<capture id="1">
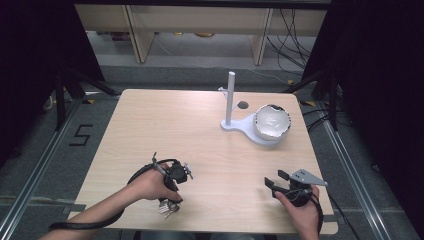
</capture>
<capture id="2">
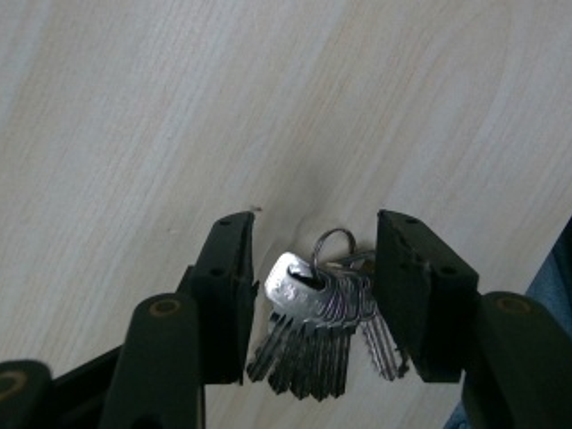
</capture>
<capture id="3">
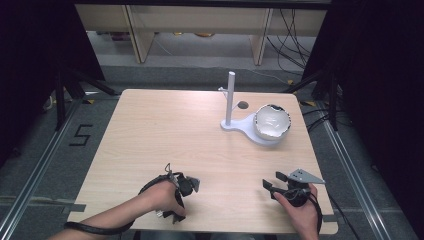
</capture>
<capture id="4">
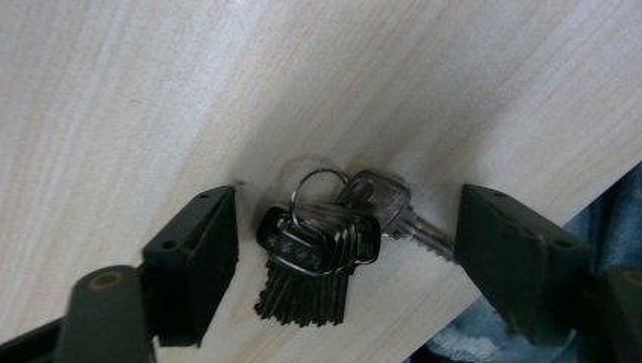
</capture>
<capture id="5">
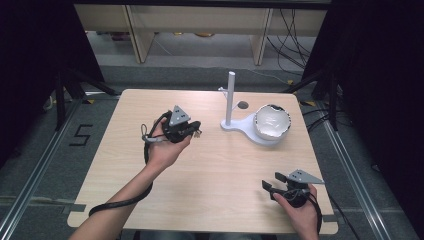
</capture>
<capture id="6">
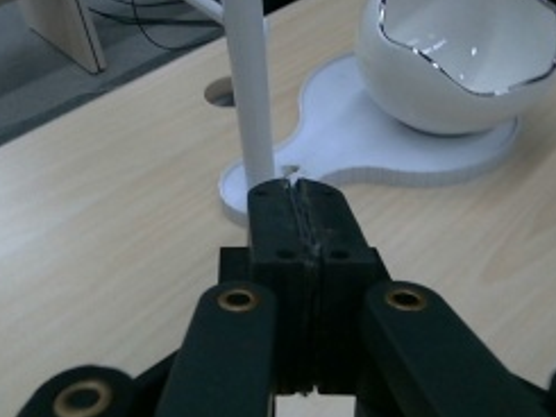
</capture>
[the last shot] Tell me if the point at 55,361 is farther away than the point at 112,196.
no
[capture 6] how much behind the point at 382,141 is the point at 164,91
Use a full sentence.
From the camera, the point at 164,91 is more distant than the point at 382,141 by 7.8 centimeters.
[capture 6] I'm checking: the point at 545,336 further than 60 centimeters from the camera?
no
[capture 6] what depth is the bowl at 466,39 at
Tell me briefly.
The bowl at 466,39 sits 37.8 centimeters from the camera.
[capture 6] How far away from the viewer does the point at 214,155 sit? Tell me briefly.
The depth of the point at 214,155 is 38.8 centimeters.
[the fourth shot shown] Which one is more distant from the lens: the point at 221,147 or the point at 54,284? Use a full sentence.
Checking the point at 221,147 against the point at 54,284, the farther from the camera turns out to be the point at 54,284.
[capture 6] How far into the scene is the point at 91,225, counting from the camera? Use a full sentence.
From where the picture was taken, the point at 91,225 is about 34.2 centimeters away.
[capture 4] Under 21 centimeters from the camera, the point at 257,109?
yes
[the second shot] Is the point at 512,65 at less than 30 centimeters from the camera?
yes
